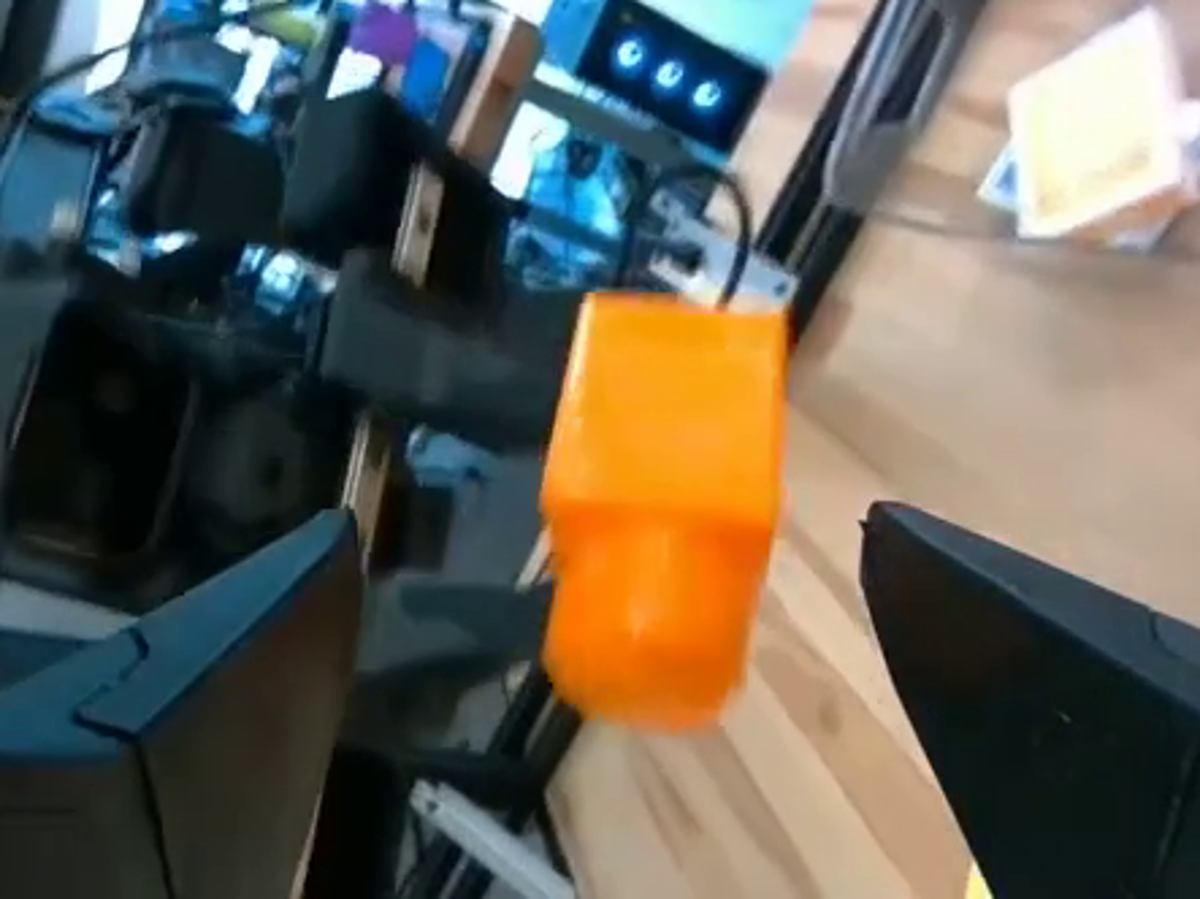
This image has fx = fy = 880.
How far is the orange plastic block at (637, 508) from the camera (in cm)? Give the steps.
Actual size ≈ 3.1 cm
Opposite edges: (544, 494), (774, 530)
Size in the image = sqrt((774 - 544)^2 + (530 - 494)^2) = 233 px
Depth = focal length * actual size / size in the image = 880 * 3.1 / 233 = 11.7 cm
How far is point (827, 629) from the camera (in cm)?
48.9
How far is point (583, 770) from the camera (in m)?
0.658
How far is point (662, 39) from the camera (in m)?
2.195
